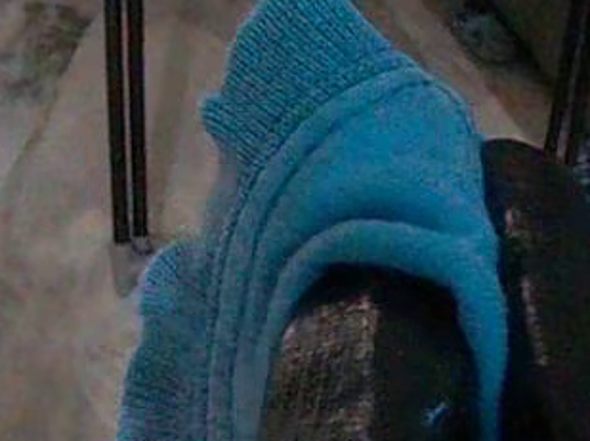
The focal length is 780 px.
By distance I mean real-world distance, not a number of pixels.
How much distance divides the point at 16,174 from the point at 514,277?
3.129 feet

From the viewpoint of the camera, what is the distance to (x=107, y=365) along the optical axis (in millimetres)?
816

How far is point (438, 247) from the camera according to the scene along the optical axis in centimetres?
6.2

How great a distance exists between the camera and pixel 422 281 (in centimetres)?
6.2

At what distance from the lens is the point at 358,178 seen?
0.235 feet

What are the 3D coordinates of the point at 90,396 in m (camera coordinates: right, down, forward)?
(-0.191, 0.165, 0.794)

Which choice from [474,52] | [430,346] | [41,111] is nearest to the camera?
[430,346]

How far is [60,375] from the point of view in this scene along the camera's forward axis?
31.61 inches

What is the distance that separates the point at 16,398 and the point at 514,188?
77.6 centimetres

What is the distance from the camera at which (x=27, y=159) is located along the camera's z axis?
0.970 metres

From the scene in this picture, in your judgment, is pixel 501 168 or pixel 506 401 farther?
pixel 501 168

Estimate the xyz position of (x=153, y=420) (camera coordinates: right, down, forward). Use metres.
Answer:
(-0.020, 0.028, 0.118)

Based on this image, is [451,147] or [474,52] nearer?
[451,147]

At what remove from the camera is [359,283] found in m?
0.063

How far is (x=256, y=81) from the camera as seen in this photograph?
94 millimetres

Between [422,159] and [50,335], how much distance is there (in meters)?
0.805

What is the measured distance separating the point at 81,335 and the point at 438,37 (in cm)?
80.2

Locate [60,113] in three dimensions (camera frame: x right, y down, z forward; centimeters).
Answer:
(-29.6, -13.8, 102.7)

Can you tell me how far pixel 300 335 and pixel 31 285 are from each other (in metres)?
0.846

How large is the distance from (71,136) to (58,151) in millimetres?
30

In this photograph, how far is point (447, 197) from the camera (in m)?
0.068

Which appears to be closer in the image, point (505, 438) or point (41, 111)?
point (505, 438)

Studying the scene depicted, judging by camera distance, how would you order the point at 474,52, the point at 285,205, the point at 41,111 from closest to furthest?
the point at 285,205
the point at 41,111
the point at 474,52
